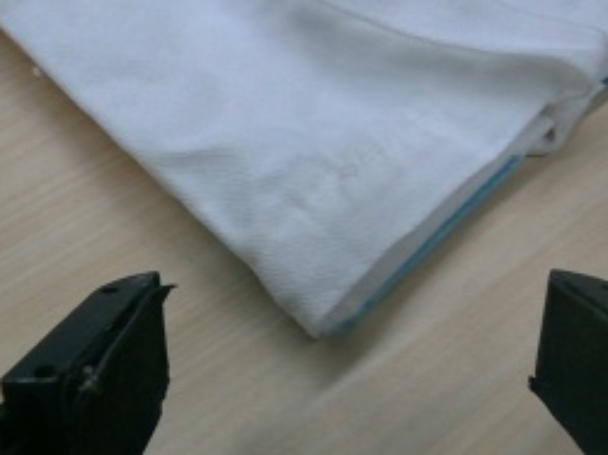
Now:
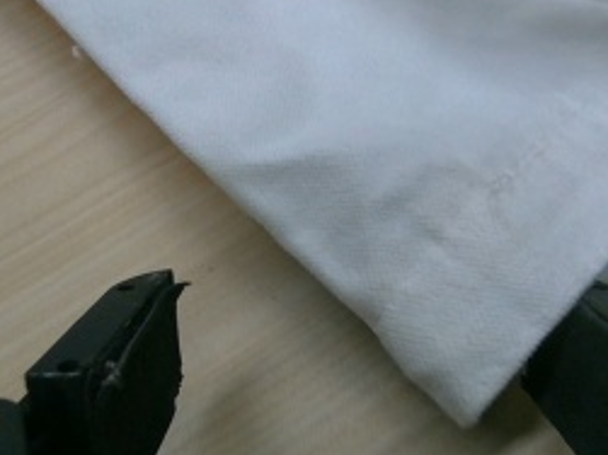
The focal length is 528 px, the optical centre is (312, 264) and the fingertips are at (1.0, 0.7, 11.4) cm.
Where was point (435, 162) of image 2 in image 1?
[304, 153]
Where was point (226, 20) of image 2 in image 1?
[157, 49]
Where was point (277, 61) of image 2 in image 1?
[196, 79]
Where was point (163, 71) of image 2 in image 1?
[106, 86]
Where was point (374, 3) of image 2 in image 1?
[274, 38]
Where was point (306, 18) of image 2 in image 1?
[226, 51]
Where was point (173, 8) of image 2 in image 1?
[119, 40]
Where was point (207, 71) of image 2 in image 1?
[143, 87]
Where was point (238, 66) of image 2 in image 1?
[165, 82]
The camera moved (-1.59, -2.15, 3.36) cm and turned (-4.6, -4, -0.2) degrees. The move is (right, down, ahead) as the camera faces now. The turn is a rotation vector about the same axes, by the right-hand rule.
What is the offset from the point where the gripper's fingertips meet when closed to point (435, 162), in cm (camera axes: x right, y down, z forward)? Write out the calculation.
Match in image 1: (304, 153)
Lens distortion: small
Corrected for the turn = (304, 153) rotated by (4.6, 4, 0.2) degrees = (342, 108)
Shift in x = 342 − 435 = -93 px
Pixels from centre = 342 − 312 = 30 px
Depth = (focal length × move right − pixels from centre × move ahead) ÷ shift = (528 × (-1.59) − 30 × 3.36) ÷ (-93) = (-839.52 − 100.8) ÷ (-93) = -940.32 ÷ (-93) = 10.1 cm
Right of the camera = (x − centre x) × depth ÷ focal length = (435 − 312) × 10.1 ÷ 528 = 2.4 cm
Down from the camera = (y − centre y) × depth ÷ focal length = (162 − 264) × 10.1 ÷ 528 = -2.0 cm
Offset = (right, down, depth) − fingertips = (2.4, -2.0, 10.1) − (1.0, 0.7, 11.4) = (1.4, -2.7, -1.3) cm
If I closed now, would that point be between the fingertips? no
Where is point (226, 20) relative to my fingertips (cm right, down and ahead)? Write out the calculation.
Match in image 1: (157, 49)
Lens distortion: small
Corrected for the turn = (157, 49) rotated by (4.6, 4, 0.2) degrees = (192, 2)
Shift in x = 192 − 226 = -34 px
Pixels from centre = 192 − 312 = -120 px
Depth = (focal length × move right − pixels from centre × move ahead) ÷ shift = (528 × (-1.59) − (-120) × 3.36) ÷ (-34) = (-839.52 − (-403.2)) ÷ (-34) = -436.32 ÷ (-34) = 12.8 cm
Right of the camera = (x − centre x) × depth ÷ focal length = (226 − 312) × 12.8 ÷ 528 = -2.1 cm
Down from the camera = (y − centre y) × depth ÷ focal length = (20 − 264) × 12.8 ÷ 528 = -5.9 cm
Offset = (right, down, depth) − fingertips = (-2.1, -5.9, 12.8) − (1.0, 0.7, 11.4) = (-3.1, -6.6, 1.4) cm
If I closed now, would that point be between the fingertips? no
